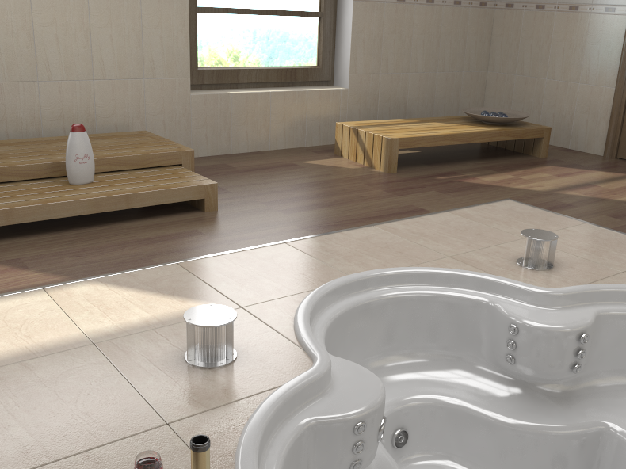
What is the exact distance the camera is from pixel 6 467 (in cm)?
153

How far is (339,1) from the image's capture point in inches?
201

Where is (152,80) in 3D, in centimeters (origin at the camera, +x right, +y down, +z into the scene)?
(-96, -92, 427)

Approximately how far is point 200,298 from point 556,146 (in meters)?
3.99

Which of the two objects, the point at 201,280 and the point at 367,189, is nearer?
the point at 201,280

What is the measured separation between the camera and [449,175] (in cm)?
439

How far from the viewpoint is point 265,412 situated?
1.73m

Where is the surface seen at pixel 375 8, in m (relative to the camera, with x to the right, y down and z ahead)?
(0.45, -1.63, 5.10)

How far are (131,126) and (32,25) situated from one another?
2.50ft

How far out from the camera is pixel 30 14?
12.4 feet

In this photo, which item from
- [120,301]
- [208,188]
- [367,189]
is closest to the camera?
[120,301]

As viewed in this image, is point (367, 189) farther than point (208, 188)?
Yes

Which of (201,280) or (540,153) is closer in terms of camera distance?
(201,280)

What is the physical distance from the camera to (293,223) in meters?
3.30

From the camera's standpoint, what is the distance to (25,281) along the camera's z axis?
2.51m

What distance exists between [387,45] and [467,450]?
3.48 metres

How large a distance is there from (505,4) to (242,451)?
5.09 m

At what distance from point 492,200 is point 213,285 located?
75.0 inches

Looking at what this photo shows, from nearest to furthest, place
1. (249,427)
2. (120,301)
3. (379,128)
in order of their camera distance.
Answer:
(249,427) → (120,301) → (379,128)

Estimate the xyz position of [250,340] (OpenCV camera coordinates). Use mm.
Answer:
(-191, 322, 2137)

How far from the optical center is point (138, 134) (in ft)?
13.4

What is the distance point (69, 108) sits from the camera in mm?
4034

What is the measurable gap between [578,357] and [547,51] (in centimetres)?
366
